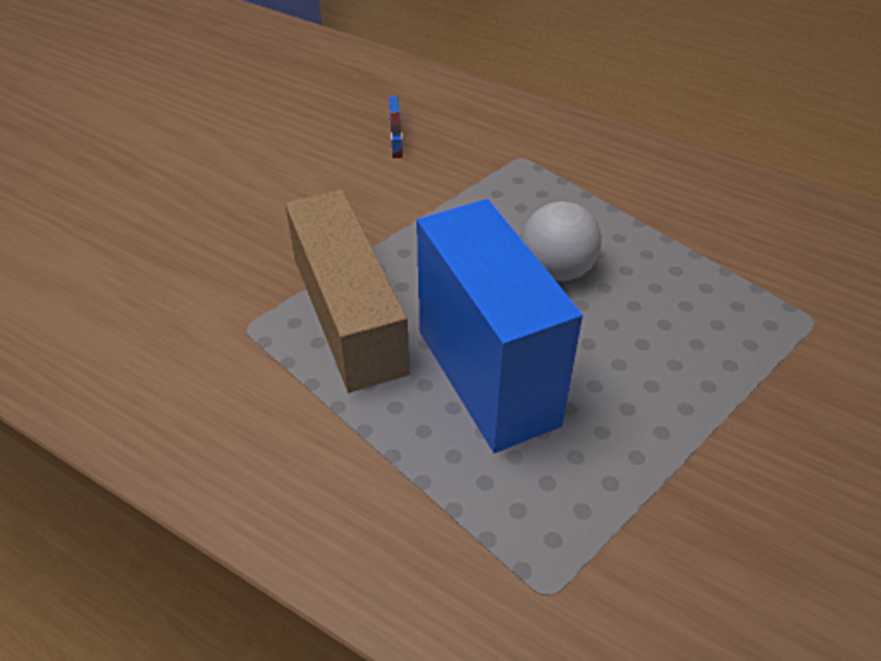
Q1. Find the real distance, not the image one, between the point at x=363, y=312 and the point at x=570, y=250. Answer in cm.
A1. 17.8

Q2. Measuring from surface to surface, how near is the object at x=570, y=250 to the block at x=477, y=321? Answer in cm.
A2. 5.0

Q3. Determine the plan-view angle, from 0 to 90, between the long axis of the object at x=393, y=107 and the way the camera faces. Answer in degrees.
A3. 4

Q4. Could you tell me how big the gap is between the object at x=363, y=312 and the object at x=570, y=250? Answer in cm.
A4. 12.5

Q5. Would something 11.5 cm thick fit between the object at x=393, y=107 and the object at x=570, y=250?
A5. yes

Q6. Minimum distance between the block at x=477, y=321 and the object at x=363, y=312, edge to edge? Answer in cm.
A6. 2.2

